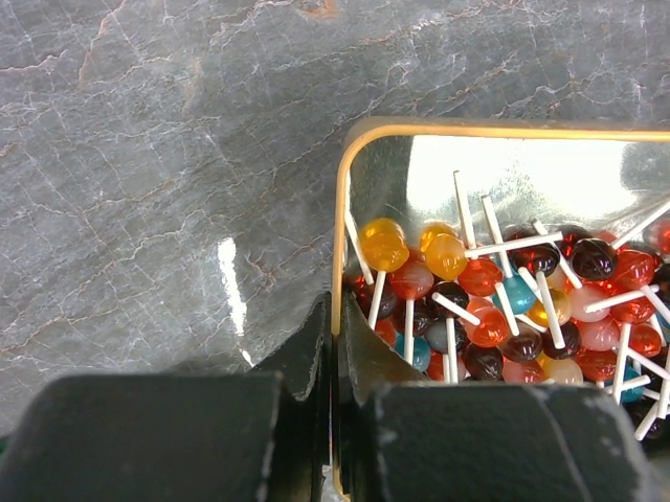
how far behind the spot at (653, 351), depth-wise, is the spot at (450, 23) (millimeters)? Number only.
71
How far away from the viewer does the candies at (492, 303) sit (millimeters)? Number only.
157
Depth of the spot at (598, 97) from the viewer (millimeters)? Number only.
242
From the camera, how far is the spot at (180, 162) (millimeters)? Number only.
208
Say which is more distant from the camera: the spot at (77, 318) or the spot at (477, 256).
spot at (77, 318)
I'm checking: the spot at (517, 303) further than 90 millimeters from the camera?
Yes.
